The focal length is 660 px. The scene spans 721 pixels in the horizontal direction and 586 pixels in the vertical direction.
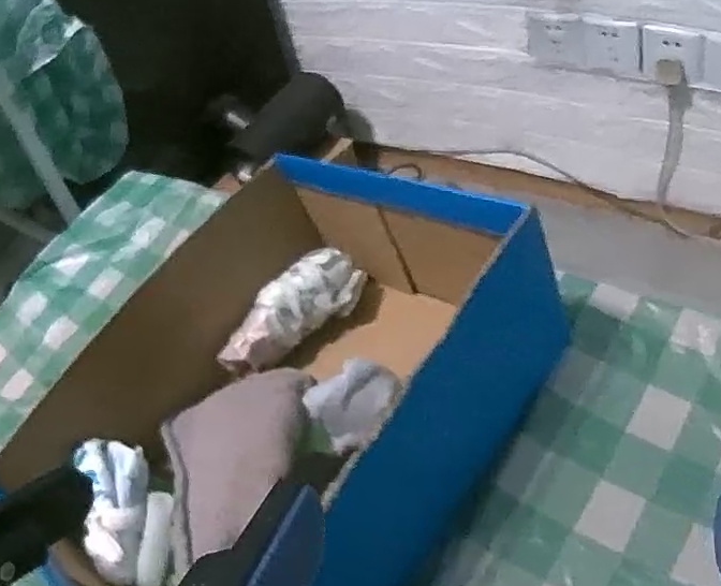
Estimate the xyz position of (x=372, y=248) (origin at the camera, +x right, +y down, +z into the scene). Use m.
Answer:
(0.008, -0.032, 0.476)

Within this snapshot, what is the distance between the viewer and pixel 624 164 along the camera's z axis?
946 millimetres

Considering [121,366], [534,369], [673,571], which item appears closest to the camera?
[673,571]

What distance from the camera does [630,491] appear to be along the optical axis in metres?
0.335

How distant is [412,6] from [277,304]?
27.72 inches

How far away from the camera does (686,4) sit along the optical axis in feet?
2.312

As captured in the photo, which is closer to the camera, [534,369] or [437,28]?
[534,369]

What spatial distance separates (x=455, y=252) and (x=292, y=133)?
0.758m

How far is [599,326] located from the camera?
40.1 centimetres

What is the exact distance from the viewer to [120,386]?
0.426m

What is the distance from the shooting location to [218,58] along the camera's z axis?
1.092 m

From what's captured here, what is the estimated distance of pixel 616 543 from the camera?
1.046 ft

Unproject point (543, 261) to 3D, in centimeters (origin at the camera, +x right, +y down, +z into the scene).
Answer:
(9.8, -1.7, 34.6)

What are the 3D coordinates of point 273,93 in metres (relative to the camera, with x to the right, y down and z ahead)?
(-0.176, -0.370, 1.208)

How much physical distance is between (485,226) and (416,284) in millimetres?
118

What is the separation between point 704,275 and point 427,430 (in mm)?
753

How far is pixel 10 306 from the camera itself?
65.1cm

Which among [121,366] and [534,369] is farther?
[121,366]

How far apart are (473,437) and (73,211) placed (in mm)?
678

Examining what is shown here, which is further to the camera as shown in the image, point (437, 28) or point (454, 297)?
point (437, 28)

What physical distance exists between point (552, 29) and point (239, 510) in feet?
2.589

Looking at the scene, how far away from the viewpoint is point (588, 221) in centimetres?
102.0

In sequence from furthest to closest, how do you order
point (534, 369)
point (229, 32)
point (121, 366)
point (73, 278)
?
point (229, 32) > point (73, 278) > point (121, 366) > point (534, 369)
